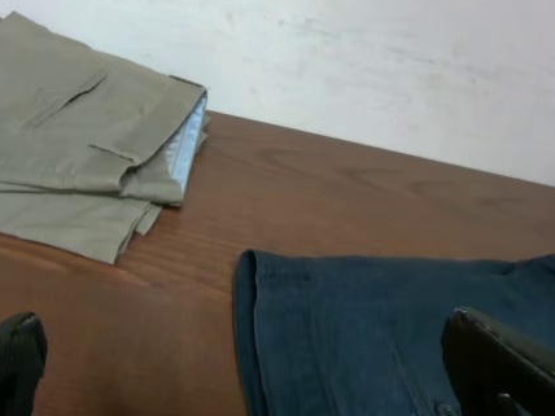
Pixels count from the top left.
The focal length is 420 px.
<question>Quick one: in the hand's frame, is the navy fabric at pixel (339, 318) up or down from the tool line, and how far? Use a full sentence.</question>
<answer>For the arm to point straight at the navy fabric at pixel (339, 318), its up/down shift in gripper coordinates is 15.6 cm down.</answer>
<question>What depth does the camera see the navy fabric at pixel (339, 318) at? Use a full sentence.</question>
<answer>The navy fabric at pixel (339, 318) sits 31.3 cm from the camera.</answer>
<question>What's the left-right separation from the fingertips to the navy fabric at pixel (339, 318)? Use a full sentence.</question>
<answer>Compared with the fingertips, the navy fabric at pixel (339, 318) sits off to the side by 7.0 cm to the right.</answer>
